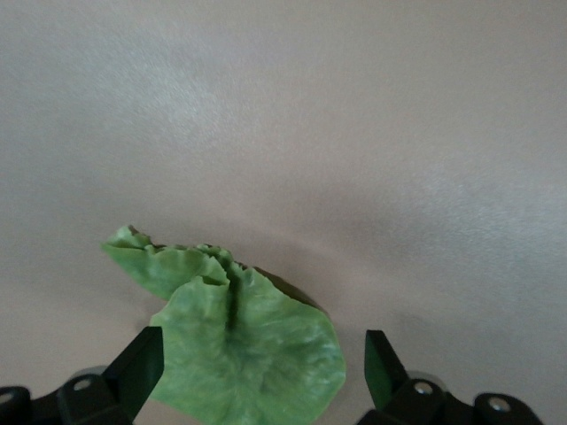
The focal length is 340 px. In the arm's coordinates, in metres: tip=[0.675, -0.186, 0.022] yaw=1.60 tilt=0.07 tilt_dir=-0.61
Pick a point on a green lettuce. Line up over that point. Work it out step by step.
Green lettuce: pixel (254, 358)
Where the gripper would land: (268, 329)
Error right in the picture ≈ -0.009 m
Error up in the picture ≈ -0.019 m
Picture right, in the arm's axes = (cos(yaw), sin(yaw)) = (cos(1.60), sin(1.60)) = (-0.029, 1.000)
Picture up, in the arm's axes = (-sin(yaw), cos(yaw)) = (-1.000, -0.029)
Move = error right · picture right + error up · picture up = -0.009 · (-0.029, 1.000) + (-0.019) · (-1.000, -0.029) = (0.019, -0.008) m
Target = tip + move = (0.675, -0.186) + (0.019, -0.008) = (0.694, -0.194) m
Distance to move = √(0.019² + (-0.008)²) = 0.021 m
Lined up before the move (within 0.02 m)? 0.021 ≥ 0.02, so no
